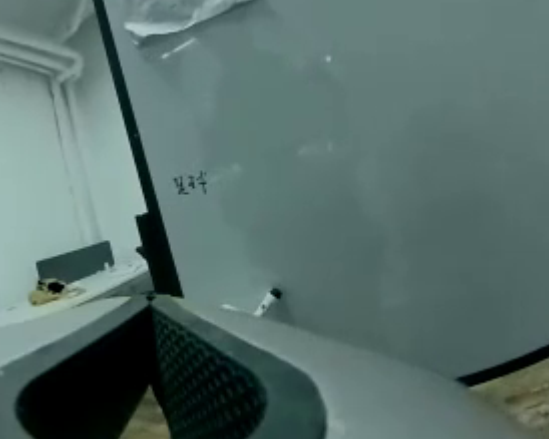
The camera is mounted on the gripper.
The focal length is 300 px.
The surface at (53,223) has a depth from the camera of 2.07 meters.
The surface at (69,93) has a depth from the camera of 2.32 meters.
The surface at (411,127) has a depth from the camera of 0.34 meters.
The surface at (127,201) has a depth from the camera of 2.47 meters.
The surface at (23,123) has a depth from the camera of 1.90 meters.
